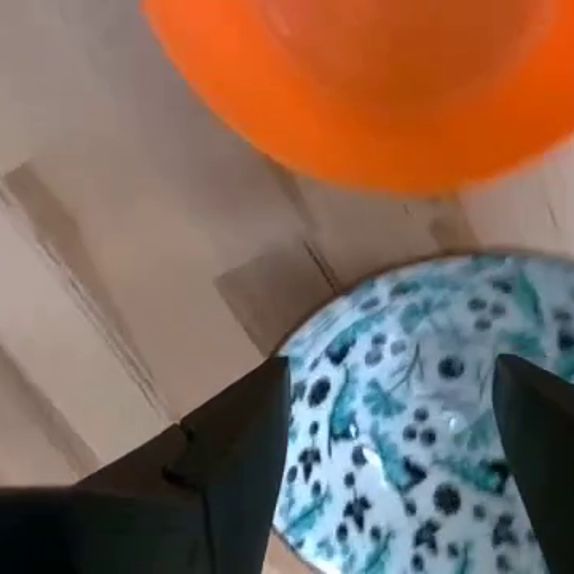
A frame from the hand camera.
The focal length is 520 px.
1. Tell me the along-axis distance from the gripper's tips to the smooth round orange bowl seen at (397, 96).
7.0cm.
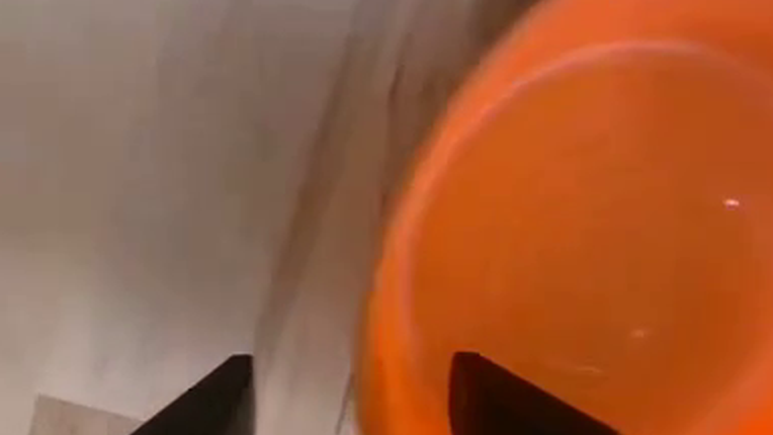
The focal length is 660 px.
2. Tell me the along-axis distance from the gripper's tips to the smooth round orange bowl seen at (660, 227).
2.5cm.
